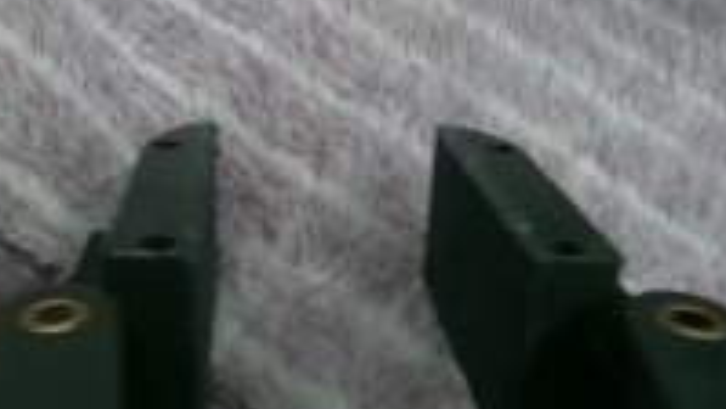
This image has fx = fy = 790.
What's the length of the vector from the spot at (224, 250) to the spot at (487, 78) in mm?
68
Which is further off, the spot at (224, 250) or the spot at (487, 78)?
spot at (487, 78)
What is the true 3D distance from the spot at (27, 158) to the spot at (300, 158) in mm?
41
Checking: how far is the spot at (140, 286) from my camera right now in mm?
72
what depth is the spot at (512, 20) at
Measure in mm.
165
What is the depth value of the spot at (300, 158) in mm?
124
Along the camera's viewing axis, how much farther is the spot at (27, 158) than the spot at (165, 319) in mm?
32
